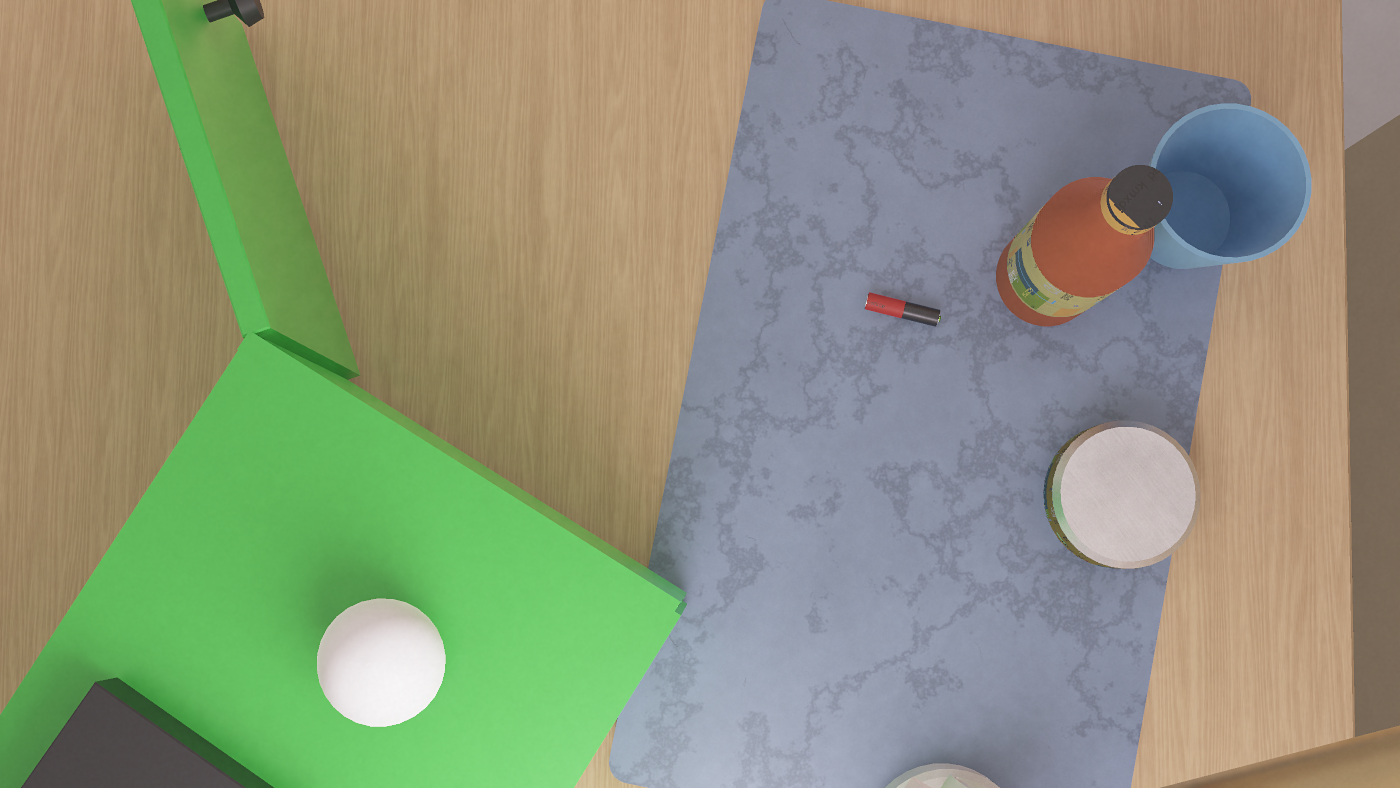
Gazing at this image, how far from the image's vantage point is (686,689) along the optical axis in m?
1.019

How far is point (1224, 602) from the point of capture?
1024mm

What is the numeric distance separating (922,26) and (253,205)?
1.376 ft

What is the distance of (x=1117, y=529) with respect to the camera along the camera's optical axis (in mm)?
991

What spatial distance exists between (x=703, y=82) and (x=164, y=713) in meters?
0.490

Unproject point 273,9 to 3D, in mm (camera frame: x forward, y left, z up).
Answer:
(1062, 260, 235)

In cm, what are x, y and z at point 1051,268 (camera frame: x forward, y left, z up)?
(90.3, -18.2, 6.5)

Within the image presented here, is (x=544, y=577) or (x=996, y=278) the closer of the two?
(x=544, y=577)

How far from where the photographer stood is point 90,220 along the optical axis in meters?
1.050

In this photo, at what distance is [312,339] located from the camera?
92.1cm

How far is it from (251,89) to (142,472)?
0.775 feet

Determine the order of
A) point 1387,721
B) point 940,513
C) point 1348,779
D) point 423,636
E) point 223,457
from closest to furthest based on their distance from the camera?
1. point 1348,779
2. point 423,636
3. point 223,457
4. point 940,513
5. point 1387,721

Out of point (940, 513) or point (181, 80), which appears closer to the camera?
point (181, 80)

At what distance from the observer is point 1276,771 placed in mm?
627

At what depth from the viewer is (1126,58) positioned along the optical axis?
3.464 ft

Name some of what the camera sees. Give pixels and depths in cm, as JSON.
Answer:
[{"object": "can", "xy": [1122, 495], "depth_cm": 99.3}, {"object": "ball", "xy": [381, 662], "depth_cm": 75.2}]

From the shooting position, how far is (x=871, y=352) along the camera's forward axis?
1.037 m

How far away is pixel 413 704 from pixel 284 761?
0.277 ft
